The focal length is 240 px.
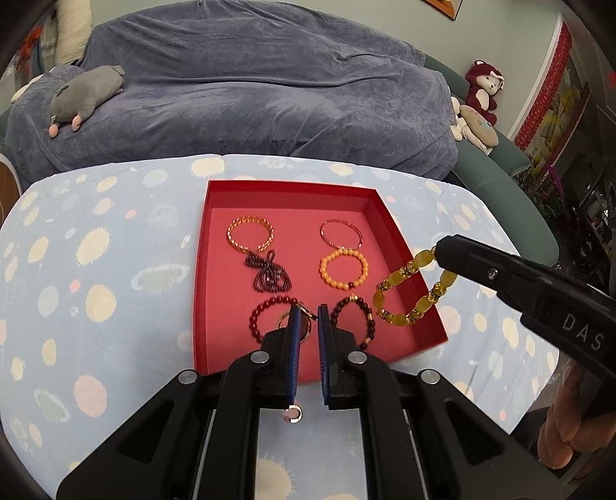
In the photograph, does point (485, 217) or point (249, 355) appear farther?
point (485, 217)

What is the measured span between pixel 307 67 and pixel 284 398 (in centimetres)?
127.1

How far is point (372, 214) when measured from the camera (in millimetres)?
349

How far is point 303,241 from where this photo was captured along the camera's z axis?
309mm

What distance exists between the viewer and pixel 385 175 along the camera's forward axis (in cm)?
48.6

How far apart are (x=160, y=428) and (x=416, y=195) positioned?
1.744 ft

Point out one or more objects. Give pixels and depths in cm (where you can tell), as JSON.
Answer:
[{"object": "thin pink bangle", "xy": [341, 233]}, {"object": "dark tangled strand", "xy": [268, 272]}, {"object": "yellow bead bracelet", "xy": [414, 292]}, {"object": "red tray", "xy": [285, 189], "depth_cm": 31.1}, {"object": "blue-covered sofa", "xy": [250, 85], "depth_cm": 82.9}]

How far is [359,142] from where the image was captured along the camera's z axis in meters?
0.861

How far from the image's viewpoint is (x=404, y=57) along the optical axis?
3.512 ft

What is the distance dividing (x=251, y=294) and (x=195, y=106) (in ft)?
2.451

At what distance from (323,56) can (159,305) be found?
127.1 centimetres

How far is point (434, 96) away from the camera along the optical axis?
3.317 feet

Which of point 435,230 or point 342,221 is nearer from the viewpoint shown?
point 342,221

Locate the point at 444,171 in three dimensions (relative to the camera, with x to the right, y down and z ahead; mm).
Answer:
(722, -417, 1065)

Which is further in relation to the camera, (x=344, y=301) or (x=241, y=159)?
(x=241, y=159)

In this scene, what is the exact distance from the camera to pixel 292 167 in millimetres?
413

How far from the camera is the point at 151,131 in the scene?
23.42 inches

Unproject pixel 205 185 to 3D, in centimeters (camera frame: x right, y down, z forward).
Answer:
(-16.0, -10.1, 33.5)
